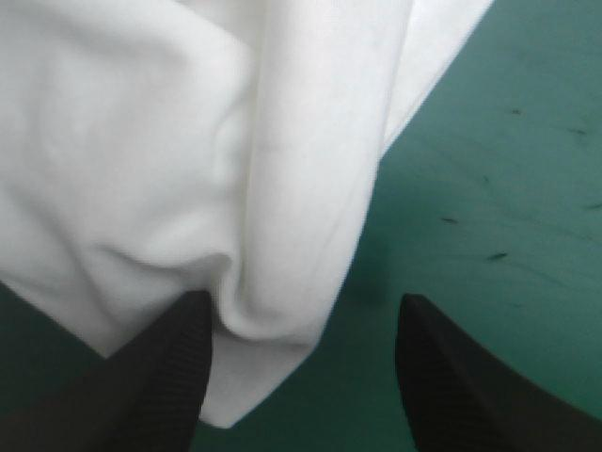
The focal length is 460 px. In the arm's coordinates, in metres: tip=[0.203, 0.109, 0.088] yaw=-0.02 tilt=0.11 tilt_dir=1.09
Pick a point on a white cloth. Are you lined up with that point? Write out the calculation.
White cloth: pixel (195, 143)
Spot straight below the gripper: (305, 326)
Offset right in the image ≈ -0.027 m
Offset up in the image ≈ 0.047 m
Image right, in the arm's axes = (cos(yaw), sin(yaw)) = (cos(-0.02), sin(-0.02)) = (1.000, -0.020)
Image up, in the arm's axes = (-sin(yaw), cos(yaw)) = (0.020, 1.000)
Move = offset right × image right + offset up × image up = -0.027 × (1.000, -0.020) + 0.047 × (0.020, 1.000) = (-0.026, 0.048) m
New position = tip + move = (0.203, 0.109) + (-0.026, 0.048) = (0.177, 0.157) m
Distance to move = √((-0.026)² + 0.048²) = 0.055 m
Lined up (within 0.02 m)? 0.055 ≥ 0.02, so no
